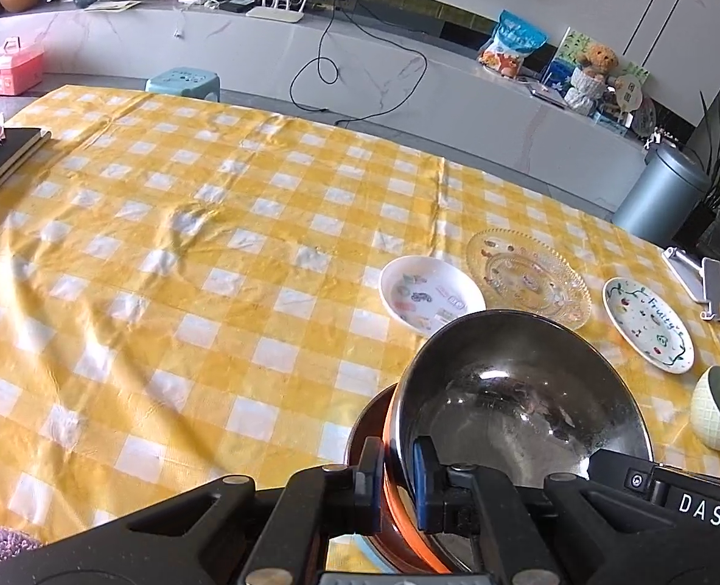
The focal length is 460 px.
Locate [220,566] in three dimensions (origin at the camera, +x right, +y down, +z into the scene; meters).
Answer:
(-0.026, 0.047, 0.067)

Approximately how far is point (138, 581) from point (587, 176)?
1.783 meters

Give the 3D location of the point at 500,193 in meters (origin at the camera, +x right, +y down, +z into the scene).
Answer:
(0.183, -0.134, 0.572)

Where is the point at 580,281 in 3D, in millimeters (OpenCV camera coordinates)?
(236, -16, 449)

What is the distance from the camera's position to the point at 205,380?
289 mm

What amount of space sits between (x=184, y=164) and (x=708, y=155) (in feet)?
6.804

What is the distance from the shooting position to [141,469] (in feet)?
0.769

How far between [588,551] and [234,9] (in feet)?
5.724

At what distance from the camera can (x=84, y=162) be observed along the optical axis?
1.403 ft

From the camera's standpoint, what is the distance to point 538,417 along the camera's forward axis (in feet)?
0.604

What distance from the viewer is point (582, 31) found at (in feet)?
4.446

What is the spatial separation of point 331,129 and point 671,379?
0.517m

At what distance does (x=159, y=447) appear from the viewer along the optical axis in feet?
0.811

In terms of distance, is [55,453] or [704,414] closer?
[55,453]

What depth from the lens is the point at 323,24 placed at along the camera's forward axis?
1.369m

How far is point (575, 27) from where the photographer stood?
4.434 ft

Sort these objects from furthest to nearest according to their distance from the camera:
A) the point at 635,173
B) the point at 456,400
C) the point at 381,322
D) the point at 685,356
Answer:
the point at 635,173
the point at 685,356
the point at 381,322
the point at 456,400

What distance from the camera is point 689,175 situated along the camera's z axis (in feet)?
3.982

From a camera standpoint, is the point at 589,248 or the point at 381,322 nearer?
the point at 381,322

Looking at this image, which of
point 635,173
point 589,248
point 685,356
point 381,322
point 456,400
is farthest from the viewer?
point 635,173

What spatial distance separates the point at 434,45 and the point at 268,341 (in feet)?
5.006

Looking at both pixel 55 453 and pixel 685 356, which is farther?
pixel 685 356

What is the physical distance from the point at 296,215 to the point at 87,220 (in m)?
0.204
